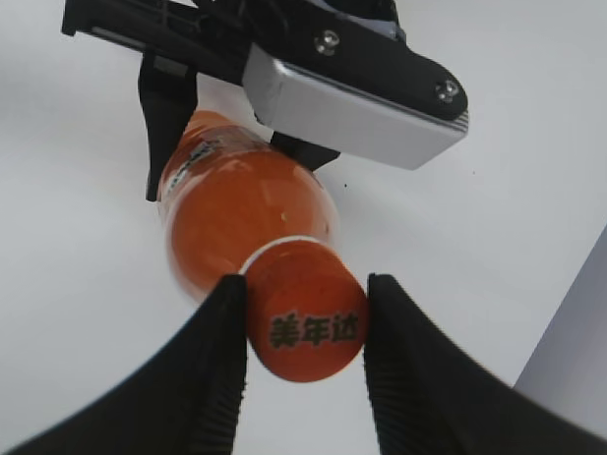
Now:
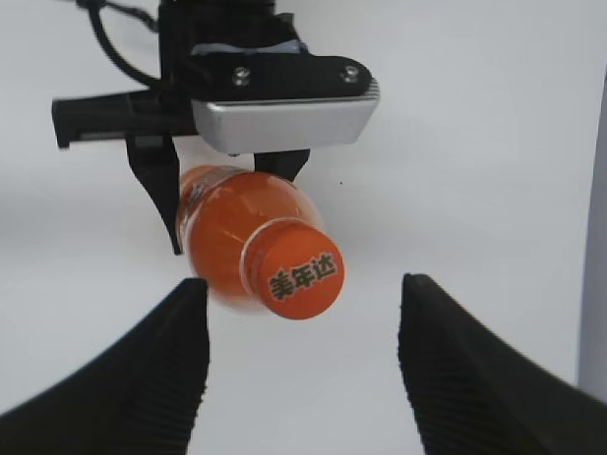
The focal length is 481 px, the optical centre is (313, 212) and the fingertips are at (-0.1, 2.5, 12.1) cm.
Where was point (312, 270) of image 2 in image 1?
[330, 328]
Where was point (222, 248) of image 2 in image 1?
[221, 237]
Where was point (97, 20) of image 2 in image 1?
out of view
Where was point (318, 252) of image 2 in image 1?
[346, 307]
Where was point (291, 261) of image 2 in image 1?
[310, 307]
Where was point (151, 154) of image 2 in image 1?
[168, 83]
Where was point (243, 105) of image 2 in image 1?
[315, 79]
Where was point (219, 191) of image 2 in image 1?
[236, 164]
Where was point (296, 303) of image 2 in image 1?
[292, 361]
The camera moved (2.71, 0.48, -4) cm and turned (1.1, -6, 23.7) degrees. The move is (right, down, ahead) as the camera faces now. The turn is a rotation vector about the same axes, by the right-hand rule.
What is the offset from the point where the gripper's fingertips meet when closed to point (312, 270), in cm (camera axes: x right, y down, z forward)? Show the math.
In image 1: (330, 328)
Lens distortion: small
Without the rotation = (330, 328) rotated by (-1.1, 6, -23.7) degrees = (428, 312)
Shift in x = 428 - 312 = 116 px
Pixels from centre = 428 - 313 = 115 px
Depth = (focal length * move right - pixels from centre * move ahead) / shift = (481 * 2.71 - 115 * (-4)) / 116 = (1303.51 - (-460)) / 116 = 1763.51 / 116 = 15.2 cm
Right of the camera = (x - centre x) * depth / focal length = (312 - 313) * 15.2 / 481 = 0.0 cm
Down from the camera = (y - centre y) * depth / focal length = (270 - 212) * 15.2 / 481 = 1.8 cm
Offset = (right, down, depth) - fingertips = (0.0, 1.8, 15.2) - (-0.1, 2.5, 12.1) = (0.1, -0.7, 3.1) cm
Would the fingertips close on that exact spot? no
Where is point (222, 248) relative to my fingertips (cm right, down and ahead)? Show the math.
In image 1: (221, 237)
Lens distortion: small
Without the rotation = (221, 237) rotated by (-1.1, 6, -23.7) degrees = (290, 270)
Shift in x = 290 - 222 = 68 px
Pixels from centre = 290 - 313 = -23 px
Depth = (focal length * move right - pixels from centre * move ahead) / shift = (481 * 2.71 - (-23) * (-4)) / 68 = (1303.51 - 92) / 68 = 1211.51 / 68 = 17.8 cm
Right of the camera = (x - centre x) * depth / focal length = (222 - 313) * 17.8 / 481 = -3.4 cm
Down from the camera = (y - centre y) * depth / focal length = (248 - 212) * 17.8 / 481 = 1.3 cm
Offset = (right, down, depth) - fingertips = (-3.4, 1.3, 17.8) - (-0.1, 2.5, 12.1) = (-3.3, -1.2, 5.7) cm
Would the fingertips close on that exact spot? no
